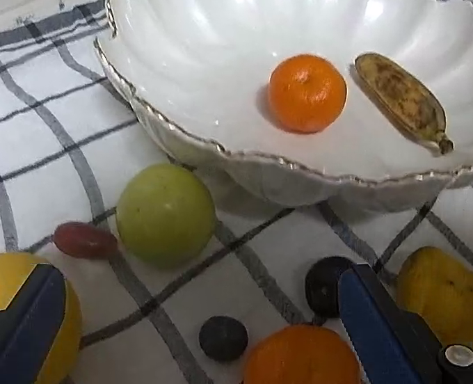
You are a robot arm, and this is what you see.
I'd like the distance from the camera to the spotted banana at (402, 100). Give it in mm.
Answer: About 260 mm
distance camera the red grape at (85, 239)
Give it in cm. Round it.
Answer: About 20 cm
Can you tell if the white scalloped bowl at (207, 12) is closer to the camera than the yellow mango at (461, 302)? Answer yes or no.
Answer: No
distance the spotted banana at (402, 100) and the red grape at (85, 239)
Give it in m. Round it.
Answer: About 0.21 m
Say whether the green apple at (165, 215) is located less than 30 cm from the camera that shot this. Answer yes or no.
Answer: Yes
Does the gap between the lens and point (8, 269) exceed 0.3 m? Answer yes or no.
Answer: No
